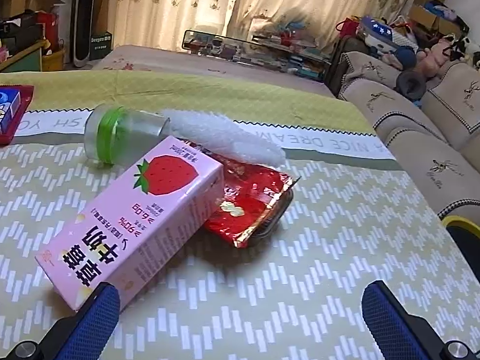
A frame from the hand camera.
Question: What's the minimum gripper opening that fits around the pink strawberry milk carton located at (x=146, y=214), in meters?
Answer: ~0.059m

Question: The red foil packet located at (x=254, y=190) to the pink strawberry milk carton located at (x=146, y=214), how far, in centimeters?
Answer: ~8.9cm

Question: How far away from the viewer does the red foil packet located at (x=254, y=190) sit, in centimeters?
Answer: ~22.3cm

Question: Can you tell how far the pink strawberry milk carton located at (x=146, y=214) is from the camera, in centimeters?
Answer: ~16.3cm

